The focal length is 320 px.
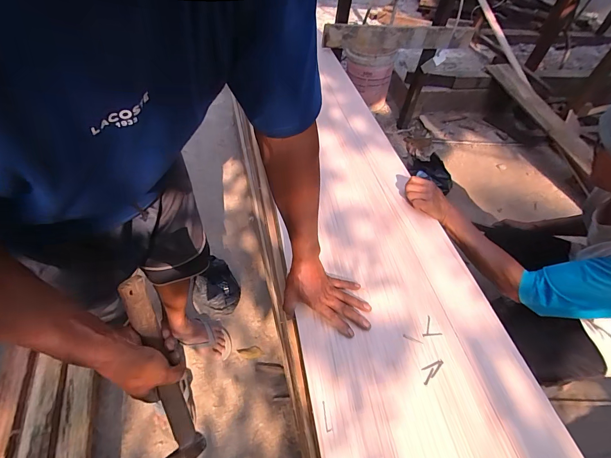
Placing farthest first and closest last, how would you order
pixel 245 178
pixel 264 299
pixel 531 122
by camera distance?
pixel 531 122, pixel 245 178, pixel 264 299

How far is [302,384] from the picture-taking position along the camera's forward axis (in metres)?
0.588

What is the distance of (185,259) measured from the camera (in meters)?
0.805

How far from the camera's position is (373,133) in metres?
1.068

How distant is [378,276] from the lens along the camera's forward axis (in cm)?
68.2

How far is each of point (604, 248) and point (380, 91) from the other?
1.562 m

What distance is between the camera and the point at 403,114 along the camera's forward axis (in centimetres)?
198.9

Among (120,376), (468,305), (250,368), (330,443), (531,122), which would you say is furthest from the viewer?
(531,122)

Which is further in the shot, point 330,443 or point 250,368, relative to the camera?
point 250,368

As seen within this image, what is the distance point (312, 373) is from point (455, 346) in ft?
0.901

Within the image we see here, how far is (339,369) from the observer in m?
0.548

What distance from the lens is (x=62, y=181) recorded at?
0.885 feet

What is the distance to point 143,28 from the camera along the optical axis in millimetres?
236

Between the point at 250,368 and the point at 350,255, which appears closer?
the point at 350,255

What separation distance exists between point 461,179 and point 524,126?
824 mm

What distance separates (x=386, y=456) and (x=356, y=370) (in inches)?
4.97

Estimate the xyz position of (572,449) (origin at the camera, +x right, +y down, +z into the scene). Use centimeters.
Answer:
(41.9, 34.5, 49.3)

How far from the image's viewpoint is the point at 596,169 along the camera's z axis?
2.276 feet

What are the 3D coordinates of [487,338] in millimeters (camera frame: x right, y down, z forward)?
(347, 209, 602)

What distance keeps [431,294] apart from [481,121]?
1.974m

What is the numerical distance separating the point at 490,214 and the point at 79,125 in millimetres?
1778

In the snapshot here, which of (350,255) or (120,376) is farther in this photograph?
(350,255)

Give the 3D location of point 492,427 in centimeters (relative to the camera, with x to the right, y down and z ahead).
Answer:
(30.1, 32.1, 50.7)
